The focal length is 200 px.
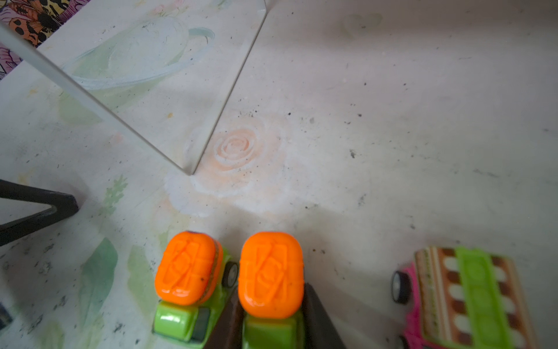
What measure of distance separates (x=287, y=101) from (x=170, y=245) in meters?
0.129

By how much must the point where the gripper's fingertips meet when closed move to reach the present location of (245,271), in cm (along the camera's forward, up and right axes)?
(-1.8, 1.9, -1.0)

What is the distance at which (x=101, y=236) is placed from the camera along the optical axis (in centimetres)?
15.1

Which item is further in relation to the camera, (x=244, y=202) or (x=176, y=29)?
(x=176, y=29)

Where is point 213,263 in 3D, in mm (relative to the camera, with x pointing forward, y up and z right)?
(90, -34, -28)

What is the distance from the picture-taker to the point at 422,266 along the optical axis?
0.074 meters

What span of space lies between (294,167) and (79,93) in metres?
0.114

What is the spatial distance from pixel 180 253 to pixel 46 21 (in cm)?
66.1

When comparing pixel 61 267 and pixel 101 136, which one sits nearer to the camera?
pixel 61 267

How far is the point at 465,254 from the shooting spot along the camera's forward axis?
0.067m

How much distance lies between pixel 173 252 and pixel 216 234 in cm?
4.0

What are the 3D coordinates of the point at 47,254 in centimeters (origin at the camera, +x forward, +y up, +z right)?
(15.8, -5.2, -18.4)

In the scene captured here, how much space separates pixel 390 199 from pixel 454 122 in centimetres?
6.3

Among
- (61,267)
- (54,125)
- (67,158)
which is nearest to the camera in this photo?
(61,267)

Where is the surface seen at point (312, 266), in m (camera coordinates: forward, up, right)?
(0.107, -0.042, 0.021)

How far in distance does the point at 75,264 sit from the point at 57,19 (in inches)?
23.29

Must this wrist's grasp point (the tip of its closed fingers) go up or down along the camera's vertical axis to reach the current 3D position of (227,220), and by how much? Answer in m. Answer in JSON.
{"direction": "up", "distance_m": 0.028}

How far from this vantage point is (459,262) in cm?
6.7

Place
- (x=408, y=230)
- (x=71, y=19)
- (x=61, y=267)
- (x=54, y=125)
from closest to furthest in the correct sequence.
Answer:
(x=408, y=230) < (x=61, y=267) < (x=54, y=125) < (x=71, y=19)

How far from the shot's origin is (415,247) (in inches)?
3.89

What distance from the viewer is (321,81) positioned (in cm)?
16.1

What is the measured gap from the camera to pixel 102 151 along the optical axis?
195 millimetres

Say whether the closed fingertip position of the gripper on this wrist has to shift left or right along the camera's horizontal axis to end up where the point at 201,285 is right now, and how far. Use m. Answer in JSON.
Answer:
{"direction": "left", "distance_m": 0.030}

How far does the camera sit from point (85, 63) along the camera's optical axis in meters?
0.293

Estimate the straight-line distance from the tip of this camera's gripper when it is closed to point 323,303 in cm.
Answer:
2.7

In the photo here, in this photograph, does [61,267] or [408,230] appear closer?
[408,230]

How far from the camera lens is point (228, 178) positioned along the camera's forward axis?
0.144 m
